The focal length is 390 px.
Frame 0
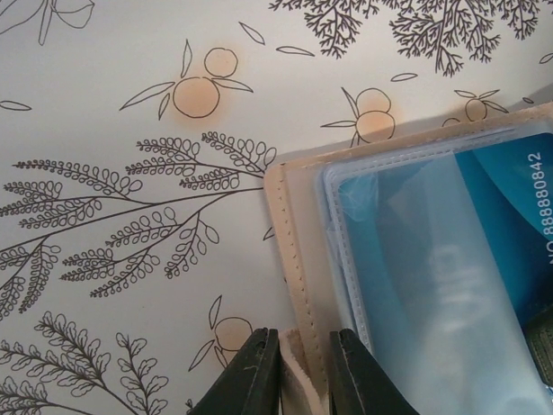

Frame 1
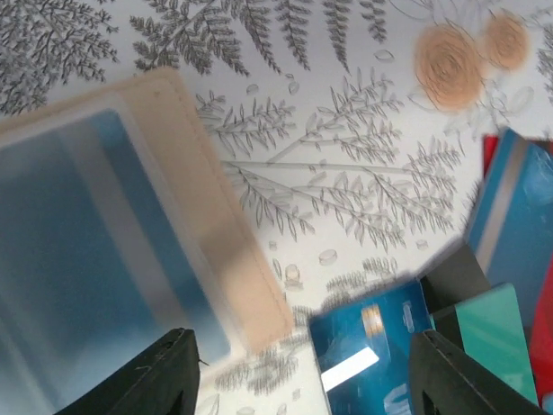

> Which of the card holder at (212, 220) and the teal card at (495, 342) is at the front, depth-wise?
card holder
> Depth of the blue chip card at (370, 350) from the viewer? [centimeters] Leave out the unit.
16.0
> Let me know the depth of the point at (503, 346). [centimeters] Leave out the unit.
18.1
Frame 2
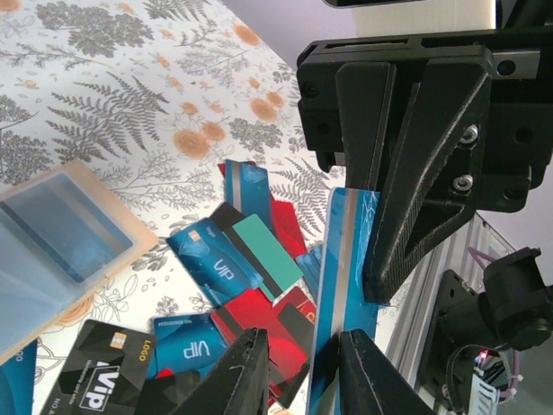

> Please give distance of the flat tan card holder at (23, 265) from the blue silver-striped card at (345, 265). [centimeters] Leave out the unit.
27.4
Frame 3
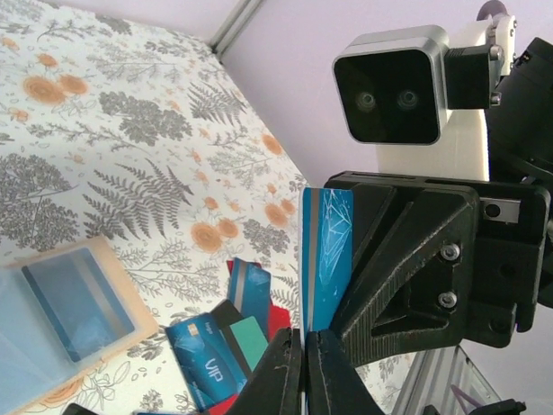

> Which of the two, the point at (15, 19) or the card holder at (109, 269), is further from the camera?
point at (15, 19)
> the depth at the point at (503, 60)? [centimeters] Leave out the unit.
15.0
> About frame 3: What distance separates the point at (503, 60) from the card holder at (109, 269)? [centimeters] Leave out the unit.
33.7
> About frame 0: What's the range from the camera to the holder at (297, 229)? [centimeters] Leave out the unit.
9.9
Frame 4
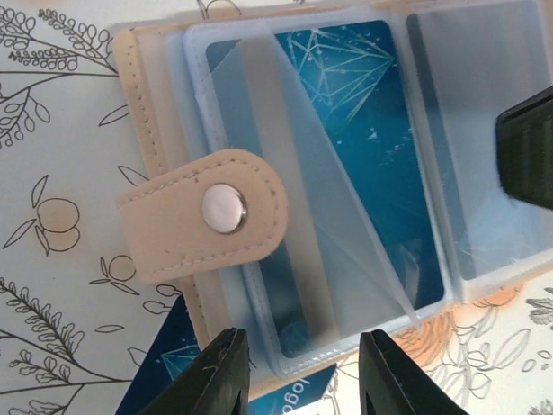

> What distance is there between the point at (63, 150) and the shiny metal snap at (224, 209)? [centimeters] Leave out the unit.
5.3
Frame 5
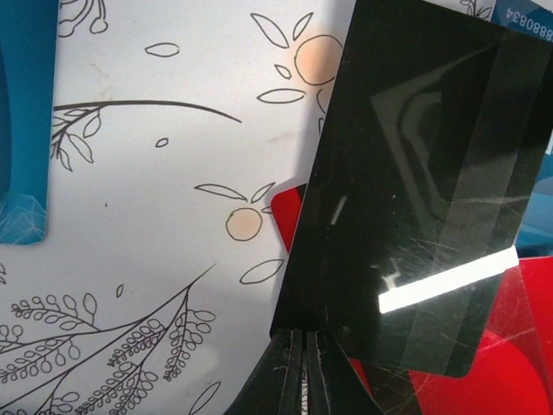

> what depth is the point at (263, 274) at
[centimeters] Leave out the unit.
9.4
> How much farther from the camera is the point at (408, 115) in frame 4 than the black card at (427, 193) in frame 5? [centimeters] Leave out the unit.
2.2
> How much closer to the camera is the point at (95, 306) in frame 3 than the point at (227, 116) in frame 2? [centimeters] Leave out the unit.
17.9
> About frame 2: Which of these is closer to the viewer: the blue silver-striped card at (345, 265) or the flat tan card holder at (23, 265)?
blue silver-striped card
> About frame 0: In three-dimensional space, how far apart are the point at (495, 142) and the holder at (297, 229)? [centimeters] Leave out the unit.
5.4
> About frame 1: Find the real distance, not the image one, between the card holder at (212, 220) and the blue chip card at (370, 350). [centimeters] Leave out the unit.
8.5
